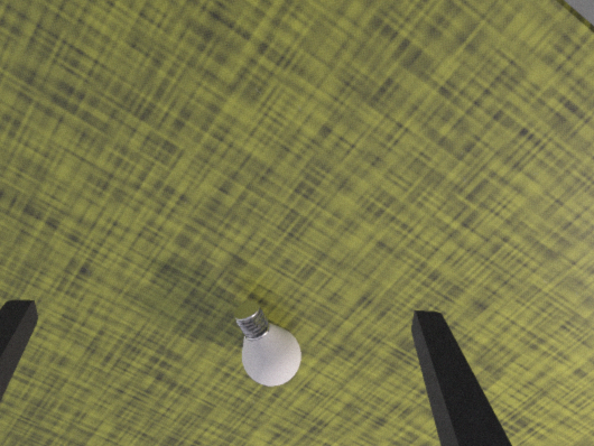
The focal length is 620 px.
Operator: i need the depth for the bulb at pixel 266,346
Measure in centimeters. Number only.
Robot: 29.8
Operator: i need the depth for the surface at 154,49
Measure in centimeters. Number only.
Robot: 24.9
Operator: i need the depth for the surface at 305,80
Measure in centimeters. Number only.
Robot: 25.7
